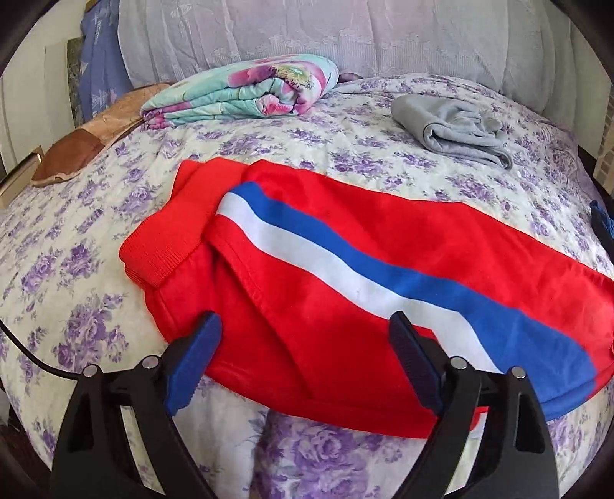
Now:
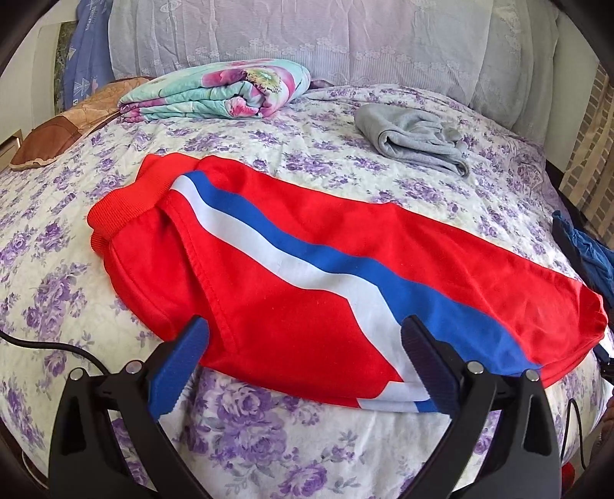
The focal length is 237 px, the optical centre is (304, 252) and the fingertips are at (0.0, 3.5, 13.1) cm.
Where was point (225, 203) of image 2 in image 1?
[286, 218]
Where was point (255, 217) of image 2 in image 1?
[322, 232]
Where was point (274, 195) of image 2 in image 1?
[341, 204]
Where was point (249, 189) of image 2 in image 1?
[312, 199]
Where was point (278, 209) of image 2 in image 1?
[347, 220]
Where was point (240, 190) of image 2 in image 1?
[301, 201]
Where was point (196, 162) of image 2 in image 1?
[245, 168]
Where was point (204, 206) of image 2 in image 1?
[262, 223]
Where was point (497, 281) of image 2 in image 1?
[557, 287]
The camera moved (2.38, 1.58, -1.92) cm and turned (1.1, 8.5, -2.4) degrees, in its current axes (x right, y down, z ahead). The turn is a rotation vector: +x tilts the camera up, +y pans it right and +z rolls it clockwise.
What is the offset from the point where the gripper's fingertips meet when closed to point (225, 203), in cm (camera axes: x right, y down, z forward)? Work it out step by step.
In image 1: (286, 218)
Lens distortion: too large to triangulate
Estimated depth ≈ 15.6 cm
Right of the camera ≈ -5.5 cm
Down from the camera ≈ -3.4 cm
Offset = (right, down, depth) - fingertips = (-5.5, -3.4, 15.6) - (0.0, 3.5, 13.1) = (-5.5, -6.9, 2.5) cm
If I closed now, would that point be between the fingertips? no
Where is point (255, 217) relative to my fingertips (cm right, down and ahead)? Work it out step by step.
In image 1: (322, 232)
Lens distortion: small
Corrected for the turn = (322, 232) rotated by (-1.1, -8.5, 2.4) degrees = (288, 237)
Parallax in x = 288 - 255 = 33 px
Pixels from centre = 288 - 304 = -16 px
Depth = (focal length · move right - pixels from centre · move ahead) / parallax = (237 · 2.38 - (-16) · (-1.92)) / 33 = (564.06 - 30.72) / 33 = 533.34 / 33 = 16.2 cm
Right of the camera = (x - centre x) · depth / focal length = (255 - 304) · 16.2 / 237 = -3.3 cm
Down from the camera = (y - centre y) · depth / focal length = (217 - 252) · 16.2 / 237 = -2.4 cm
Offset = (right, down, depth) - fingertips = (-3.3, -2.4, 16.2) - (0.0, 3.5, 13.1) = (-3.3, -5.9, 3.1) cm
If I closed now, would that point be between the fingertips? no
